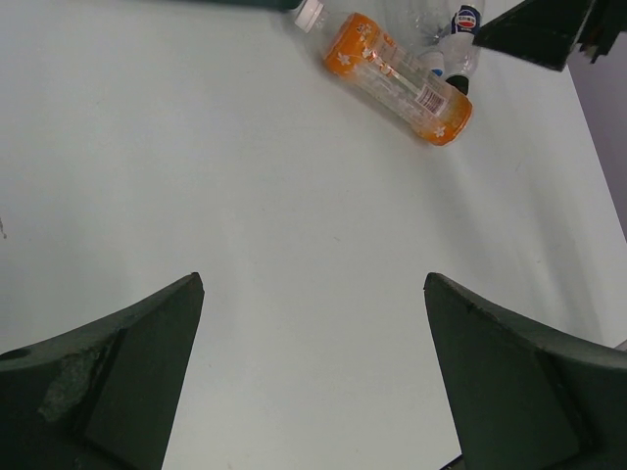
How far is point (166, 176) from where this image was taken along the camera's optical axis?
31.9cm

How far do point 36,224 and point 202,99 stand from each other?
17.0 centimetres

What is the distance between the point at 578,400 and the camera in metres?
0.06

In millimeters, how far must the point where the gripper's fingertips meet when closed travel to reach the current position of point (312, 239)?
224

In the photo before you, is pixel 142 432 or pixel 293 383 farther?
pixel 293 383

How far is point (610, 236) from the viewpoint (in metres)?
0.66

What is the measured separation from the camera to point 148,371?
103mm

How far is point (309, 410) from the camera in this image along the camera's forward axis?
0.34 meters

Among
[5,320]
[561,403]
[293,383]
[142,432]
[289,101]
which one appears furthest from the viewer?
[289,101]

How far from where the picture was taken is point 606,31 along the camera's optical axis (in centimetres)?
29.8

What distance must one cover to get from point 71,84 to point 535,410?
1.180ft

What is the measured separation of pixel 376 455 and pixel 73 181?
0.35 m

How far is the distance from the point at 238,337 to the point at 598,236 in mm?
627

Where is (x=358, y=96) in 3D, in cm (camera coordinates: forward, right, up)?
(43.9, 4.7, 16.3)

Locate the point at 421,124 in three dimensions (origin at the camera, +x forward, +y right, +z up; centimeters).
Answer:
(43.5, 11.9, 12.9)

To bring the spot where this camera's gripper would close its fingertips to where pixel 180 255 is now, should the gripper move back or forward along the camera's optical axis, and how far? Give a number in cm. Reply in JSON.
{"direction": "forward", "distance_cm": 16.3}

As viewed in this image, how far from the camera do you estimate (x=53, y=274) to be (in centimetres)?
26.8

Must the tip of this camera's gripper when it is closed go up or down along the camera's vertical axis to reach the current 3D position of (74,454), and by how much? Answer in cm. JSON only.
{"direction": "down", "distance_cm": 2.5}

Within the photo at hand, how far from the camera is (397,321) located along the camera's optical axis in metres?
0.40

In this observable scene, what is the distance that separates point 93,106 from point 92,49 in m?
0.05

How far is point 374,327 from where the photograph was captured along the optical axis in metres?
0.39

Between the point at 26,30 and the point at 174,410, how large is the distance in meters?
0.32

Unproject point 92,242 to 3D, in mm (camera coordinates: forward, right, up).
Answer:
(284, -167, -3)

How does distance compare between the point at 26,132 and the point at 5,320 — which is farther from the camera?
the point at 26,132

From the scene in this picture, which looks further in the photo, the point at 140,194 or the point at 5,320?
the point at 140,194

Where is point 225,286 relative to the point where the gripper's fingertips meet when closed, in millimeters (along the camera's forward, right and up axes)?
(175, -75, -23)

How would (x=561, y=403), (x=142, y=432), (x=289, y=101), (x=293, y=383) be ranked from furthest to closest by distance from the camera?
(x=289, y=101) → (x=293, y=383) → (x=142, y=432) → (x=561, y=403)
